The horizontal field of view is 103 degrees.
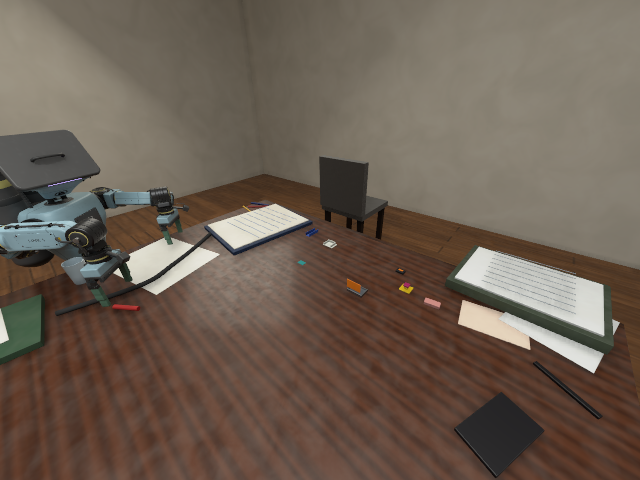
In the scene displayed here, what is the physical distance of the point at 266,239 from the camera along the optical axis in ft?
4.035

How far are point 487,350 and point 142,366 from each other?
3.067 ft

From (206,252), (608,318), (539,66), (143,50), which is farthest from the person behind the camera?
(143,50)

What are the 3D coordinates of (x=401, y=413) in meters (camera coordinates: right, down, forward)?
(0.182, 0.387, 0.570)

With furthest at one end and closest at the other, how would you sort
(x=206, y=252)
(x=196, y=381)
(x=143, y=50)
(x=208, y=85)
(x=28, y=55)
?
(x=208, y=85), (x=143, y=50), (x=28, y=55), (x=206, y=252), (x=196, y=381)

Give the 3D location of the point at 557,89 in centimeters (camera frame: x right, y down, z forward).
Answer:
(196.0, -124.2, 211.2)

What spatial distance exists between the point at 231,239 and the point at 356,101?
2.867m

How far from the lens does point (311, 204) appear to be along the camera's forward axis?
12.043 feet

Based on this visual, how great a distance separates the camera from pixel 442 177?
2.966 m

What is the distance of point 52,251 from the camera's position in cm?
115.2

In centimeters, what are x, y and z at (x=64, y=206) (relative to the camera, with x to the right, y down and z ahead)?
(-110.3, -14.5, 110.5)

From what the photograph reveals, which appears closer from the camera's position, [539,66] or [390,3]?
[539,66]

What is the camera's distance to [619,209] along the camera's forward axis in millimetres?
2148

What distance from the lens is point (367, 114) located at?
3259mm

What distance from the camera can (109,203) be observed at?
53.76 inches

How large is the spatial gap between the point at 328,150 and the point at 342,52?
1209 millimetres

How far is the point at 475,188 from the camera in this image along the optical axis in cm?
278.9

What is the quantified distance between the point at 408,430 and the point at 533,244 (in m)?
2.883

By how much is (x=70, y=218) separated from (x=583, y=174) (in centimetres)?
356.2

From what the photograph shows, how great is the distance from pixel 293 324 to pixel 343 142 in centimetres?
332.8

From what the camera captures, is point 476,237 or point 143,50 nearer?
point 476,237

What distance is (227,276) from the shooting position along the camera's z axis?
39.96 inches
